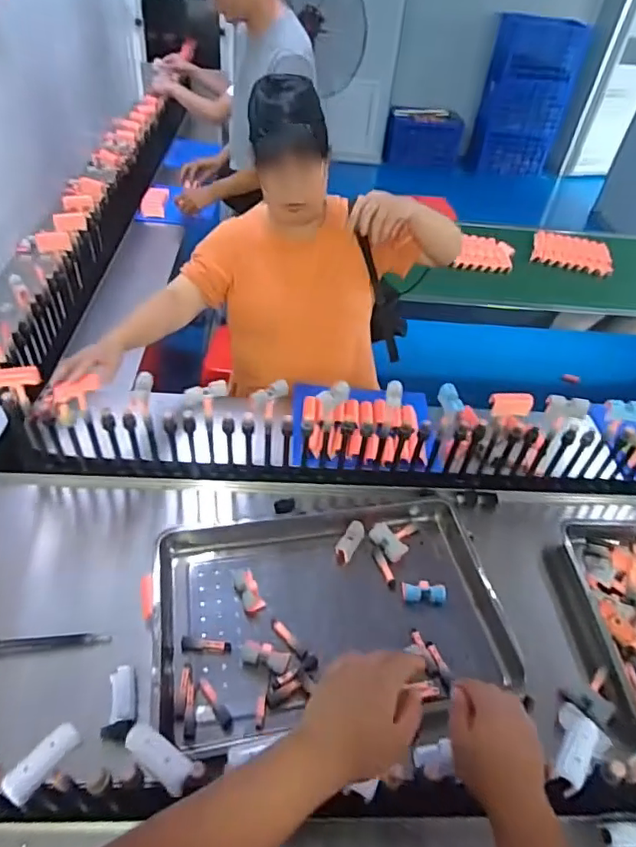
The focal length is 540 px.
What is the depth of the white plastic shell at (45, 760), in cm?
54.9
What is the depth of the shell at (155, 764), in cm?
56.0
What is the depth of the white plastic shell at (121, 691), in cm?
82.2
